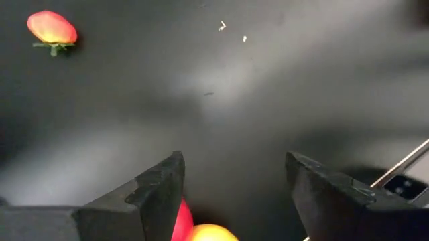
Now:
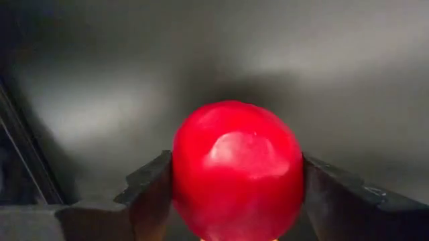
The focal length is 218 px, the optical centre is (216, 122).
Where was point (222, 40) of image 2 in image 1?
[153, 118]
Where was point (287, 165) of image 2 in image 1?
moved
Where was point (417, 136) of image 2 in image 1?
[299, 131]
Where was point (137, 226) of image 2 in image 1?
on the gripper
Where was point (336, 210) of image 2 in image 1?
on the gripper
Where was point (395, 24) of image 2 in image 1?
[256, 74]
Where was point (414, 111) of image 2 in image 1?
[290, 118]
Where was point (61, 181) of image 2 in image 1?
out of view
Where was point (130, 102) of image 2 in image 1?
[101, 181]
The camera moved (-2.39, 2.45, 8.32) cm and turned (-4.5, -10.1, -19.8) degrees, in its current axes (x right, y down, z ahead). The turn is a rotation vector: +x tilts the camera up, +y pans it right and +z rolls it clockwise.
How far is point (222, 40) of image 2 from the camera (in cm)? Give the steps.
Match in image 1: (153, 118)
Lens distortion: small
With the camera's turn undone = (153, 118) rotated by (4.5, 10.1, 19.8) degrees = (200, 87)
Shift in y = 87 − 40 = 47 px
Pixels from centre = 87 − 122 = -35 px
Depth = (focal length × move down − pixels from centre × move ahead) / shift = (218 × 2.45 − (-35) × 8.32) / 47 = (534.1 − (-291.2)) / 47 = 825.3 / 47 = 17.6 cm
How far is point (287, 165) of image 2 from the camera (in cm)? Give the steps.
Match in image 1: it moved, so can't triangulate
Depth ≈ 8.8 cm
